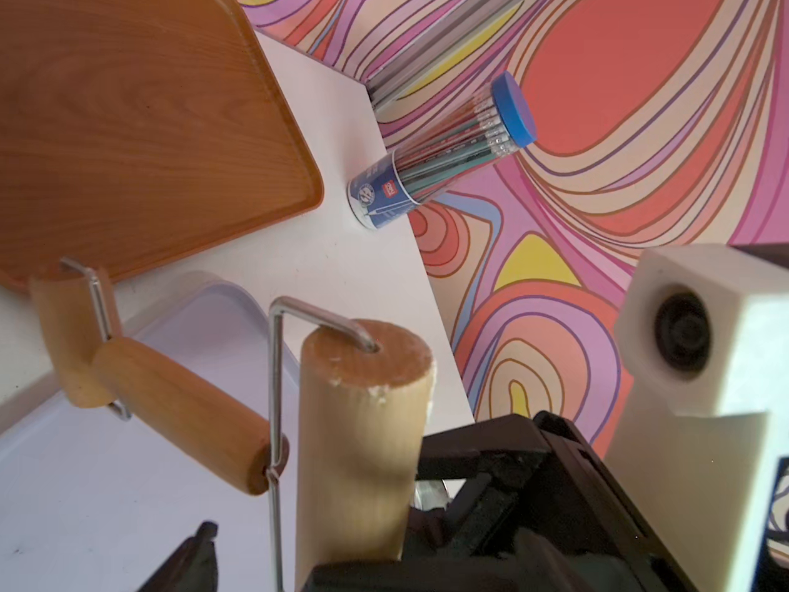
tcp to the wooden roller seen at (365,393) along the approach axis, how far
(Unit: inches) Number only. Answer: 0.7
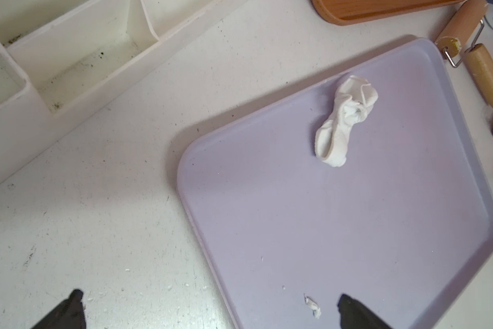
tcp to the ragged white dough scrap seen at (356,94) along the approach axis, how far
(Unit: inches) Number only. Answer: 8.1
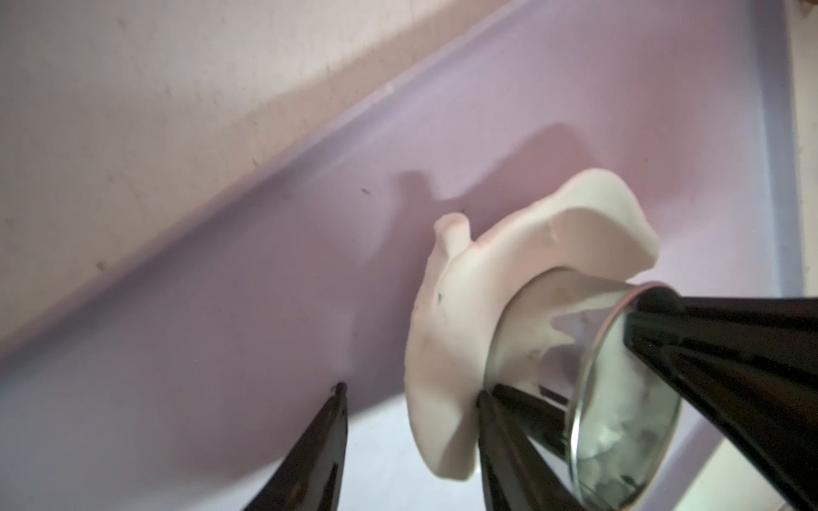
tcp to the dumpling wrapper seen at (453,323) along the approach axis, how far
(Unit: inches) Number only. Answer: 0.3
